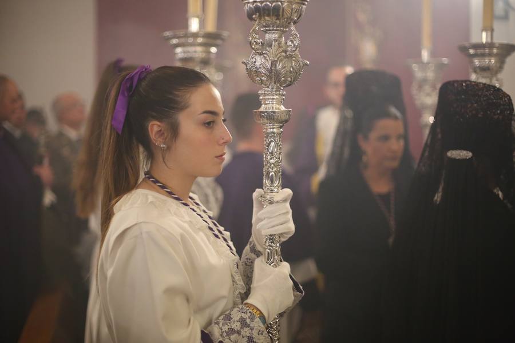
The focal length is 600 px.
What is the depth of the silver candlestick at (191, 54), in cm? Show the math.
Edges: (163, 32), (219, 84)
True size ≈ 30.1 cm
Size in pixels = √((219 − 163)² + (84 − 32)²) = 76 px
Distance = focal length × true size ÷ size in pixels = 600 × 30.1 ÷ 76 = 237.6 cm
